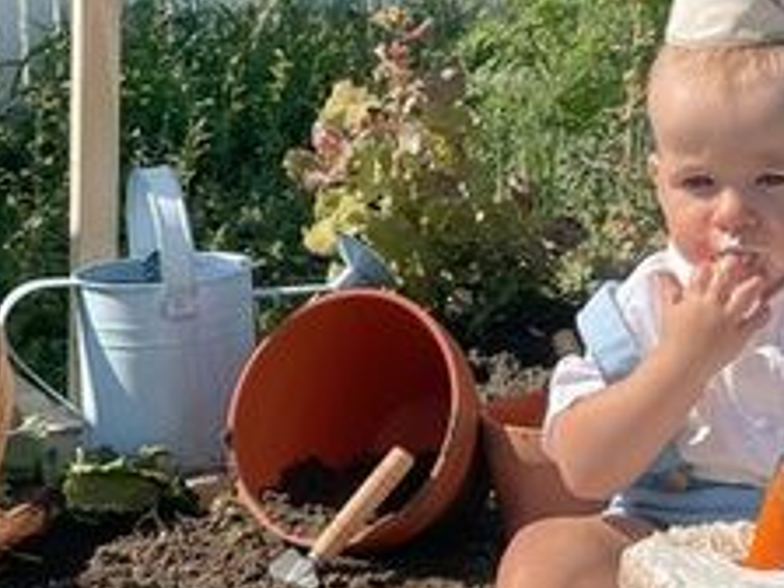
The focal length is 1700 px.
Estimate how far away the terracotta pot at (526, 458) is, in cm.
238.1
